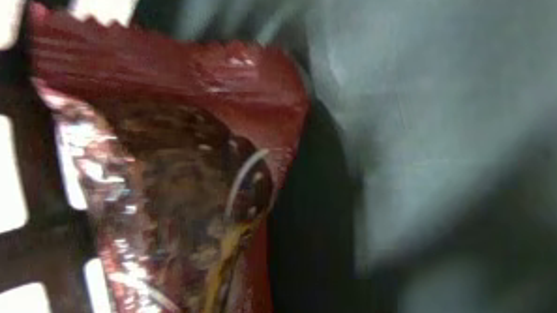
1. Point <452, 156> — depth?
roughly 12.6 cm
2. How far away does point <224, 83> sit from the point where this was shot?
roughly 11.9 cm
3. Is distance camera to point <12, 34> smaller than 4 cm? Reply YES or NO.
NO
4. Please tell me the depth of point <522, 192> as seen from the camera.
roughly 12.1 cm
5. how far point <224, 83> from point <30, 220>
roughly 4.1 cm
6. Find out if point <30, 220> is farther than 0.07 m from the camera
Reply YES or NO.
YES
